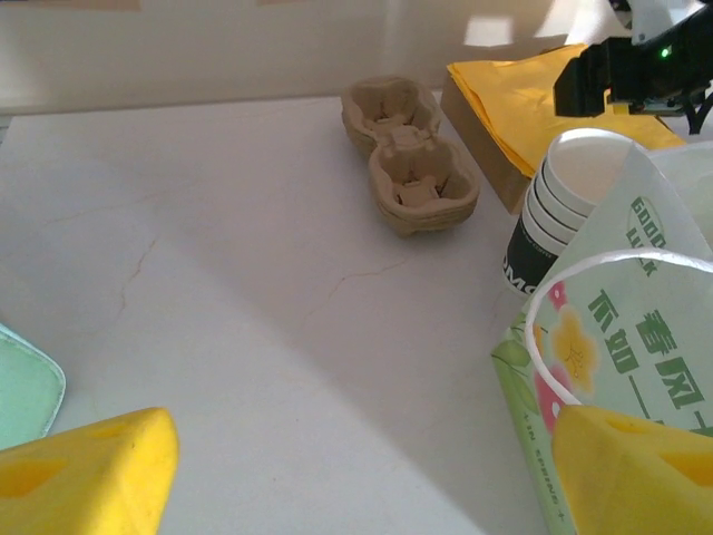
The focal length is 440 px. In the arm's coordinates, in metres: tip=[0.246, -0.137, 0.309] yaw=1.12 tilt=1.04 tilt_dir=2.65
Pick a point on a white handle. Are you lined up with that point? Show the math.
White handle: at (650, 253)
Where the gripper would land if it went straight down: (339, 523)
Error right in the image ≈ 0.108 m
Error up in the image ≈ 0.069 m
Image right, in the arm's axes = (cos(yaw), sin(yaw)) = (cos(1.12), sin(1.12)) = (0.436, 0.900)
Image up, in the arm's axes = (-sin(yaw), cos(yaw)) = (-0.900, 0.436)
Move = error right × image right + error up × image up = 0.108 × (0.436, 0.900) + 0.069 × (-0.900, 0.436) = (-0.015, 0.127) m
Target = tip + move = (0.246, -0.137) + (-0.015, 0.127) = (0.231, -0.010) m
Distance to move = √((-0.015)² + 0.127²) = 0.128 m
Lined up (within 0.02 m)? 0.128 ≥ 0.02, so no
